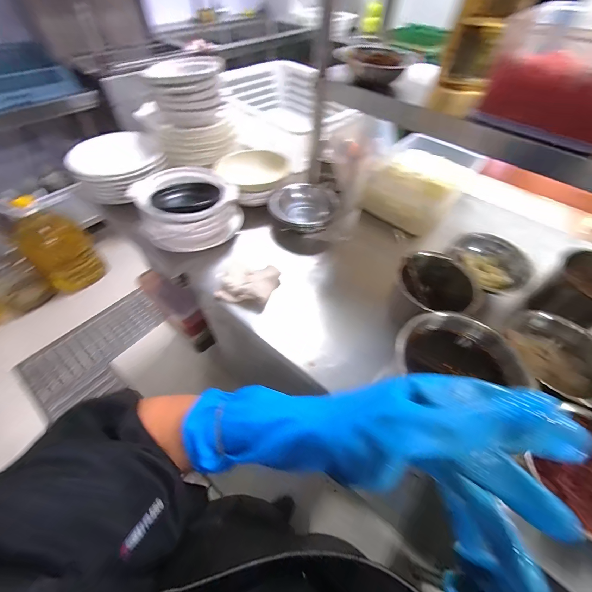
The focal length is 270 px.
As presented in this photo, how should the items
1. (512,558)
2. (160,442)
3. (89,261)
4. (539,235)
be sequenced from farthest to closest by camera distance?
(89,261), (539,235), (160,442), (512,558)

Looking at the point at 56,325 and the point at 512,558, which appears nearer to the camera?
the point at 512,558

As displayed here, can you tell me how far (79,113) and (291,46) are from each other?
4.527 ft

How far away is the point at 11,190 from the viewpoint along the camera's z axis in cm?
174.6

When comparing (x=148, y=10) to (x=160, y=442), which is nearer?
(x=160, y=442)

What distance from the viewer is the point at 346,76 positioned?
599mm

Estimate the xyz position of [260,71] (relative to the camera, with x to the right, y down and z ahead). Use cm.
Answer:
(-14.0, -88.0, 107.7)

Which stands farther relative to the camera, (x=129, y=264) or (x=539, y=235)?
(x=129, y=264)

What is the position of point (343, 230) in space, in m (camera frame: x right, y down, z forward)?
(0.147, -0.201, 0.844)

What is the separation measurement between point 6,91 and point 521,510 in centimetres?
184.1

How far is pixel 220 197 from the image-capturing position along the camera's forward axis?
63.4 cm

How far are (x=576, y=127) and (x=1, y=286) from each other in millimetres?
2073

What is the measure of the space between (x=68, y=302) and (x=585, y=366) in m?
1.960

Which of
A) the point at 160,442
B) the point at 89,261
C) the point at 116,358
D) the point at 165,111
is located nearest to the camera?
the point at 160,442

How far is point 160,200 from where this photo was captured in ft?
2.030

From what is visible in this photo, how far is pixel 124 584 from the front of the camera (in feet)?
0.461

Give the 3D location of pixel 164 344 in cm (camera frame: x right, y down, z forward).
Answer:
(-68.8, 25.2, 143.7)

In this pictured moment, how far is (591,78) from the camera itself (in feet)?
1.263

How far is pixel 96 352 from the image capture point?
4.553ft

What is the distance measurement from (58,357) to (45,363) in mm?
56

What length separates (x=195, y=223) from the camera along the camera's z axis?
1.984 ft

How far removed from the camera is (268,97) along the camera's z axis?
109.5 cm

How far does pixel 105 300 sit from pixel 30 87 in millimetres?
963
